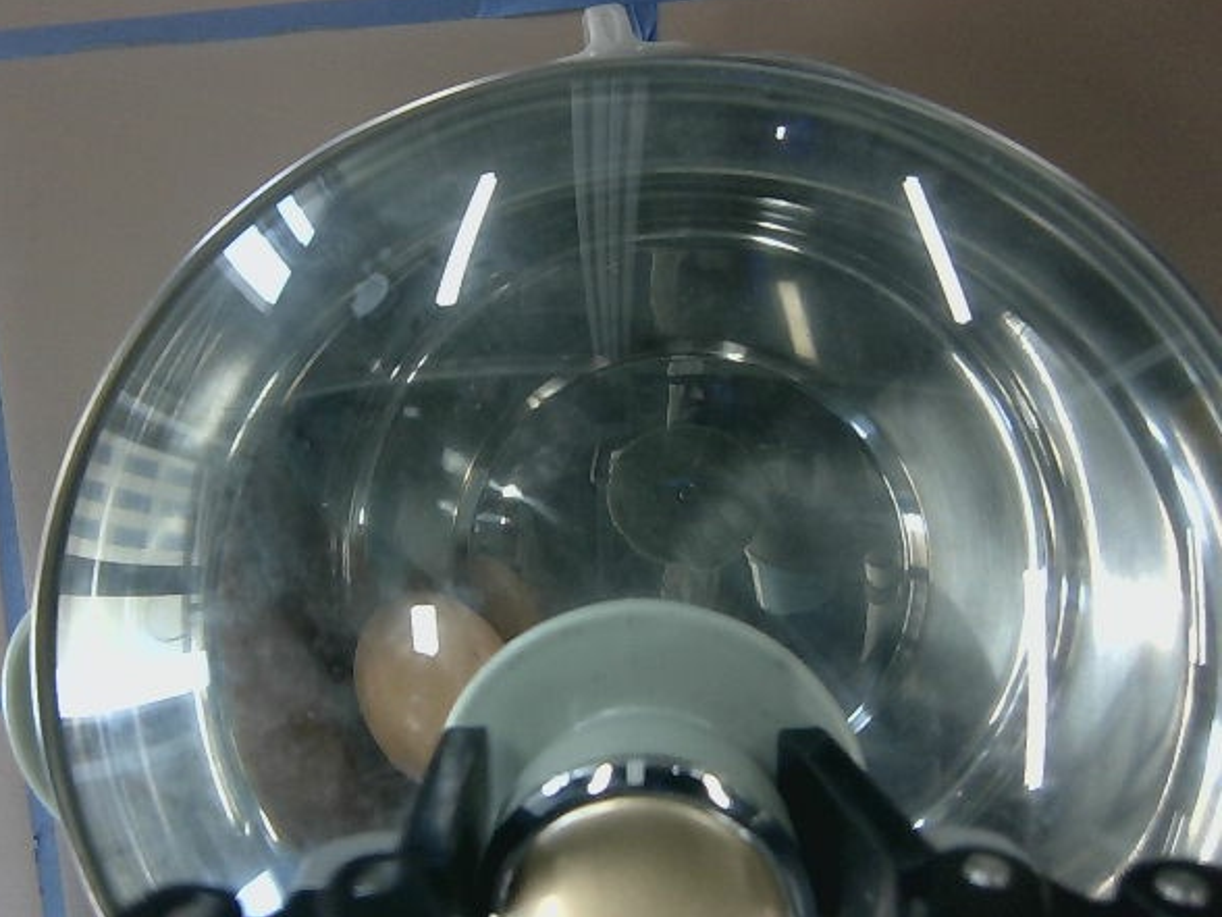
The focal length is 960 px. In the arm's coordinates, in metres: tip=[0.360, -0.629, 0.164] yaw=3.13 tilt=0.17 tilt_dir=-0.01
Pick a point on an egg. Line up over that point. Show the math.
Egg: at (424, 643)
Where the gripper would land: (634, 774)
Gap right in the image ≈ -0.064 m
Gap up in the image ≈ -0.009 m (measured parallel to the ground, though from here the point appears above the landing spot)
Image right, in the arm's axes = (cos(yaw), sin(yaw)) = (cos(3.13), sin(3.13)) = (-1.000, 0.012)
Image up, in the arm's axes = (-sin(yaw), cos(yaw)) = (-0.012, -1.000)
Move = gap right × image right + gap up × image up = -0.064 × (-1.000, 0.012) + (-0.009) × (-0.012, -1.000) = (0.064, 0.008) m
Goal = tip + move = (0.360, -0.629) + (0.064, 0.008) = (0.424, -0.621) m
Distance to move = √(0.064² + 0.008²) = 0.064 m
Lined up already (within 0.02 m)? 0.064 ≥ 0.02, so no
